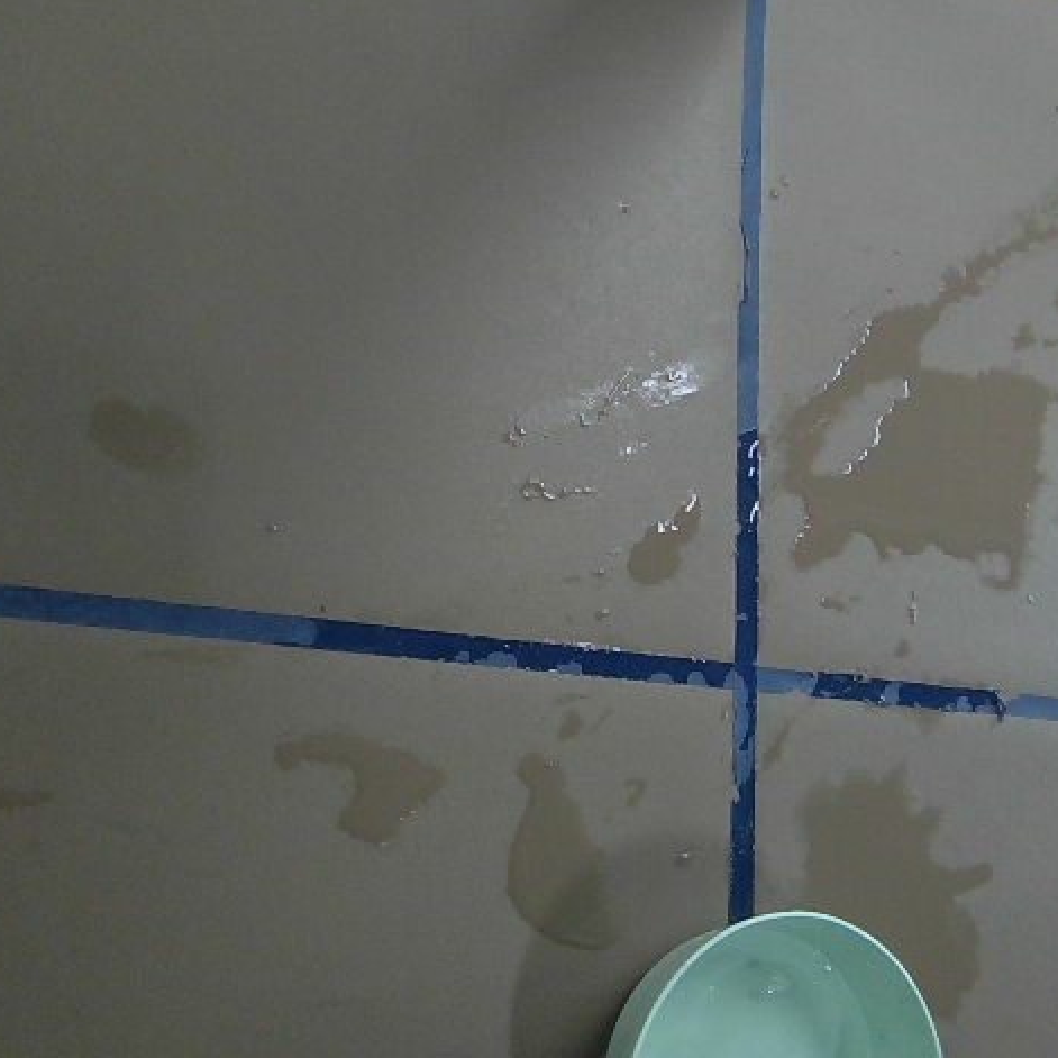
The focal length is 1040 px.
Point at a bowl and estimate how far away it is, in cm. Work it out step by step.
Location: (782, 984)
Edges: (639, 984), (913, 984)
Size in the image = 913 - 639 = 274 px
Real size ≈ 9.4 cm
Depth = focal length * real size / size in the image = 1040 * 9.4 / 274 = 35.7 cm
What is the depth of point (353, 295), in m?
0.375
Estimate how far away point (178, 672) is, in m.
0.326
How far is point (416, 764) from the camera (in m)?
0.349
